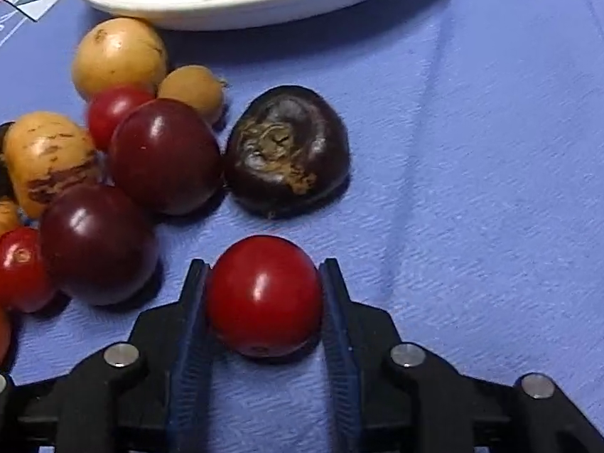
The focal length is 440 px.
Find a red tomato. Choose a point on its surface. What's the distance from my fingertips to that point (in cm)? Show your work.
Where the fingertips would meet: pixel (265, 286), depth ≈ 12.9 cm
Red tomato: pixel (263, 296), depth ≈ 10.2 cm
Forward = object depth - fingertip depth = 10.2 - 12.9 = -2.7 cm
Right of the fingertips ≈ -0.1 cm
Down from the fingertips ≈ -0.5 cm
Distance = √(forward² + right² + down²) = √((-2.7)² + (-0.1)² + (-0.5)²) = 2.7 cm
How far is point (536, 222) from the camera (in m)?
0.123
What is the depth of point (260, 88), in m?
0.188
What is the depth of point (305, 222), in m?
0.145
